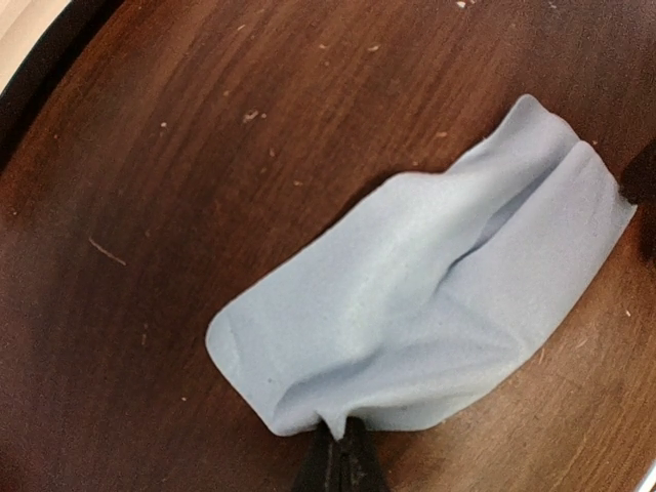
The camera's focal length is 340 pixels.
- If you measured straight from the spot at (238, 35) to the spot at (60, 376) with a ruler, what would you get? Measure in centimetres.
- 13.9 centimetres
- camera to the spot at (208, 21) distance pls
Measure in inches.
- 3.8 inches
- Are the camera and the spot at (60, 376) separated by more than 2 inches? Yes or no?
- yes
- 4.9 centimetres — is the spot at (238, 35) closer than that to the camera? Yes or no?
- no
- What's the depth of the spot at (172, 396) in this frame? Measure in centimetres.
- 9.6 centimetres
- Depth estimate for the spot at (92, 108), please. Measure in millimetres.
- 97 millimetres
